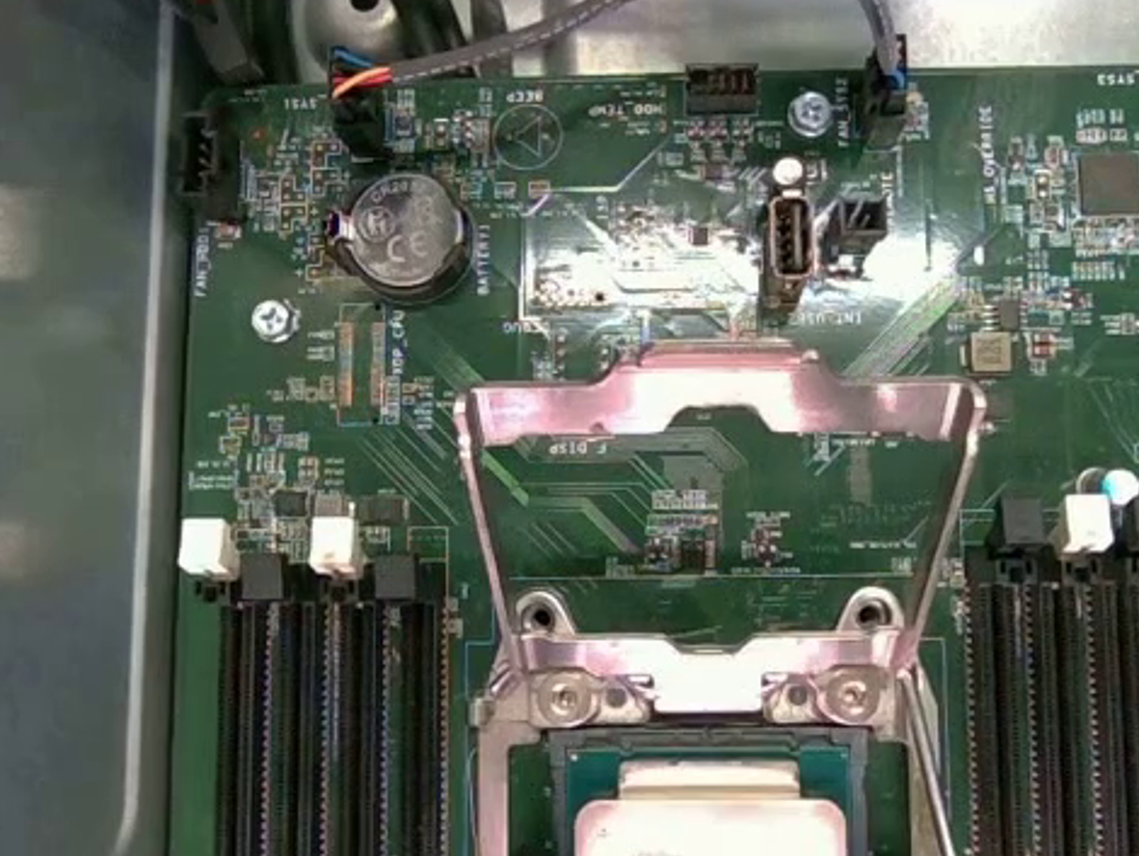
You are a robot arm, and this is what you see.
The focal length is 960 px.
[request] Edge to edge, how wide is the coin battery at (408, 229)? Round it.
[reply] ~2 centimeters
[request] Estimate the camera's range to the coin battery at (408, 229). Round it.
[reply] ~16 centimeters
